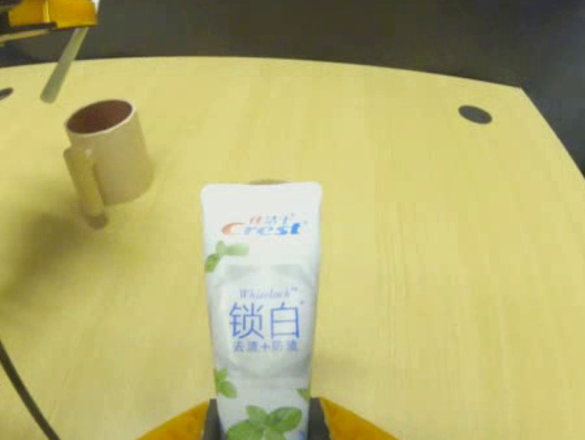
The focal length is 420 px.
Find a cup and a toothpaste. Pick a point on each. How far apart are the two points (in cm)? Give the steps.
Cup: at (109, 145), depth ~ 38.5 cm
Toothpaste: at (260, 318), depth ~ 11.5 cm
Difference across the image ~ 19.8 cm
Depth difference = 38.5 - 11.5 = 27.0 cm
Distance = sqrt(difference across the image**2 + depth difference**2) = sqrt(19.8**2 + 27.0**2) = 33.5 cm
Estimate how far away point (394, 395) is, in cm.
28.4
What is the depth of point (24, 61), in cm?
74.4
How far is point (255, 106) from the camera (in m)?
0.564
